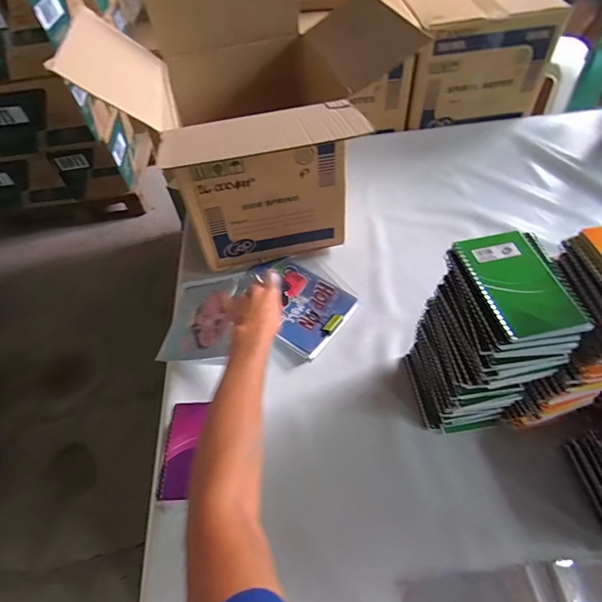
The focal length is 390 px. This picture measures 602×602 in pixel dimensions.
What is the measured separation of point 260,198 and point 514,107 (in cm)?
89.0

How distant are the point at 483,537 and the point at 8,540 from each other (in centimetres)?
155.8

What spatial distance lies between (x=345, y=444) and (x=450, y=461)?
6.03 inches

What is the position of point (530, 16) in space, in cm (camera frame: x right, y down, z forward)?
(55.6, -69.0, 95.7)

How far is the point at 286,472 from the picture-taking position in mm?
554

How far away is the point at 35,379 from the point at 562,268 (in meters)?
1.855

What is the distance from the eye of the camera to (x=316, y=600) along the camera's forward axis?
1.578 feet

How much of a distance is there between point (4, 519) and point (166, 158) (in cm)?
154.3

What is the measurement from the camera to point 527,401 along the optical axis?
0.542m

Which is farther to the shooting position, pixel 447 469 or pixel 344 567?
pixel 447 469

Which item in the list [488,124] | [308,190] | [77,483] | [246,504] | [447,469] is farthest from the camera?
[77,483]

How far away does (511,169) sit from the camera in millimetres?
1000

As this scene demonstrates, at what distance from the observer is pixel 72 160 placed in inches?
78.62

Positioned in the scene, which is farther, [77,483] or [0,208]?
[0,208]

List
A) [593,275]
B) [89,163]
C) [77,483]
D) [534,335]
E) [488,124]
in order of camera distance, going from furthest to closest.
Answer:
[89,163], [77,483], [488,124], [593,275], [534,335]

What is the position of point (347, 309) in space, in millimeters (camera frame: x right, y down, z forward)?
(85, 16, 722)

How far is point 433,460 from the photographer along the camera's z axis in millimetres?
581

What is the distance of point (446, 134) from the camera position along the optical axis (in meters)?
1.069

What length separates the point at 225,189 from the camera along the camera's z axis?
0.664 m

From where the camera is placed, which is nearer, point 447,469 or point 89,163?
point 447,469

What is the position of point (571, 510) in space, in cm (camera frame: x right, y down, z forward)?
(35.9, 27.9, 52.4)

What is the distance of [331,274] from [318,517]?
427 millimetres

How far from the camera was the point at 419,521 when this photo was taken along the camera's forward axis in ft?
1.787
